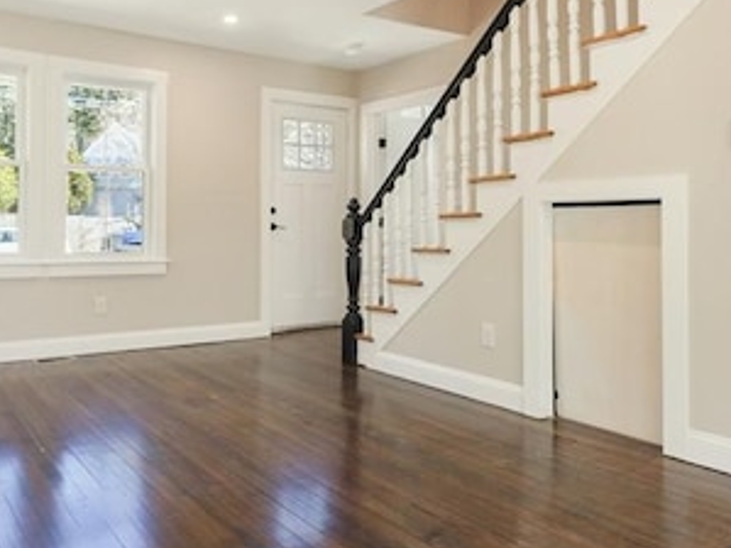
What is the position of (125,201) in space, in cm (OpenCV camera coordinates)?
(-188, -56, 444)

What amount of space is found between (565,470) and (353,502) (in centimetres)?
96

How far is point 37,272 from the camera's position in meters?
3.95

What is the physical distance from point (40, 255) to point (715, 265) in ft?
12.5

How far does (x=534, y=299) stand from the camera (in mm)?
3463

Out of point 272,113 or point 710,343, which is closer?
point 710,343

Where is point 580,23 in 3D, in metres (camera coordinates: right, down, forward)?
(1.02, -1.27, 3.28)

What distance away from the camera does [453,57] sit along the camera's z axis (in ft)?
16.9

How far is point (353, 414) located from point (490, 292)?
1.05 meters

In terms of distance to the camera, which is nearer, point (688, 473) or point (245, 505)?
point (245, 505)

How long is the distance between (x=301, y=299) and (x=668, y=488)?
3491mm

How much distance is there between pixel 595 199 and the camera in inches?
126

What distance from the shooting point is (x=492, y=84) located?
143 inches

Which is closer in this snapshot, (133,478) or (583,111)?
(133,478)

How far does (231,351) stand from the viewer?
464 cm

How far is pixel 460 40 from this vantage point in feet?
16.6

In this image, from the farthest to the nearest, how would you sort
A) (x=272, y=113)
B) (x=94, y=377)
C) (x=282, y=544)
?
(x=272, y=113) > (x=94, y=377) > (x=282, y=544)

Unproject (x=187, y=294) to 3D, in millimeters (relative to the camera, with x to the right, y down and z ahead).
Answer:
(-1472, 166, 4783)

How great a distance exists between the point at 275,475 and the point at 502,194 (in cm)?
199

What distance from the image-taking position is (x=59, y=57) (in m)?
3.91

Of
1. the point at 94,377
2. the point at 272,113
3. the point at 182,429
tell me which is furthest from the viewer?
the point at 272,113

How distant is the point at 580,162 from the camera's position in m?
3.25

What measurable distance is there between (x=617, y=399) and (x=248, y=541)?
207 cm
